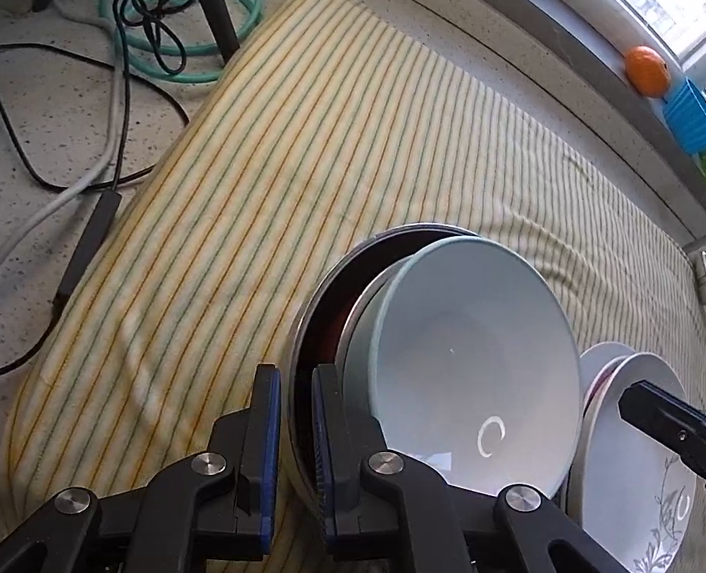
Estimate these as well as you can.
Can you tell me which is farther away, the striped towel at <304, 143> or the pale blue bowl at <470, 346>? Answer in a sentence.
The striped towel, it's more distant.
Determine whether point <175, 318> is located at a distance greater than 90 mm from the camera.
yes
i need the depth for point <467, 16>
Tell me briefly.
449 mm, roughly.
How far would I have to move to get from point <380, 522> to the striped towel at <304, 143> in a straight line? Tell me briefly.
Roughly 230 mm in a straight line.
Which one is more in the foreground, point <150, 419> or point <380, 522>? Answer in a sentence.
The nearer one is point <380, 522>.
Tell me how far into the scene point <486, 57> sits, measured from the camera. Tell me briefly.
466 mm or so.
Determine whether point <173, 247> is located at a distance greater than 300 mm from the camera.
no
How far is the pale blue bowl at <470, 346> away from point <145, 304>? Answer in a sentence.
It's about 144 mm.
